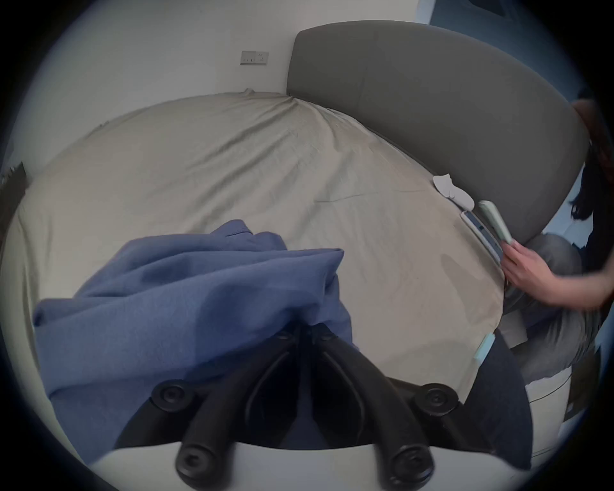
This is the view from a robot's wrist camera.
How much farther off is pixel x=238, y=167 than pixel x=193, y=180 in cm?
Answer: 3.3 centimetres
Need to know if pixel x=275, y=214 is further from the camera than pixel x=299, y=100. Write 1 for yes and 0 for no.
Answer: 0
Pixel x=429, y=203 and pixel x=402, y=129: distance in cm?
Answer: 33.8 centimetres
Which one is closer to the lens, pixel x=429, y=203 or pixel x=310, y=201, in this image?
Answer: pixel x=310, y=201
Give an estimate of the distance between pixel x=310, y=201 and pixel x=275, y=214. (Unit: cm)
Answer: 5.1 centimetres
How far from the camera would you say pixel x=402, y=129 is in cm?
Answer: 46.0 centimetres
